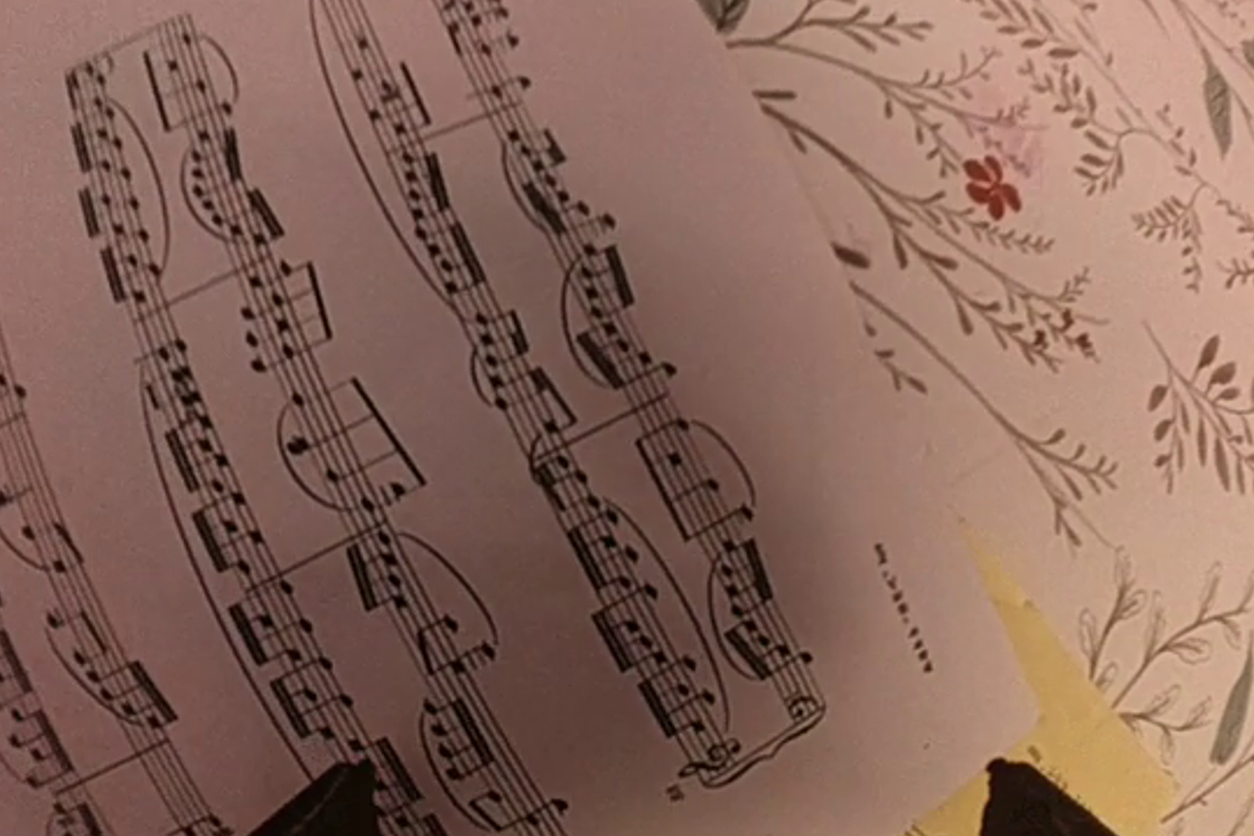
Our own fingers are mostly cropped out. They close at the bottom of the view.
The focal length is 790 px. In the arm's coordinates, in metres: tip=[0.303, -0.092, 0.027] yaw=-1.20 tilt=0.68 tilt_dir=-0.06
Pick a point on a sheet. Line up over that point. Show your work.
Sheet: pixel (419, 422)
Where the gripper would land: (636, 769)
Gap right in the image ≈ -0.033 m
Gap up in the image ≈ 0.053 m
Image right, in the arm's axes = (cos(yaw), sin(yaw)) = (cos(-1.20), sin(-1.20)) = (0.362, -0.932)
Image up, in the arm's axes = (-sin(yaw), cos(yaw)) = (0.932, 0.362)
Move = gap right × image right + gap up × image up = -0.033 × (0.362, -0.932) + 0.053 × (0.932, 0.362) = (0.037, 0.050) m
New position = tip + move = (0.303, -0.092) + (0.037, 0.050) = (0.340, -0.042) m
Distance to move = √(0.037² + 0.050²) = 0.062 m
Lined up to begin with (within 0.02 m)? 0.062 ≥ 0.02, so no
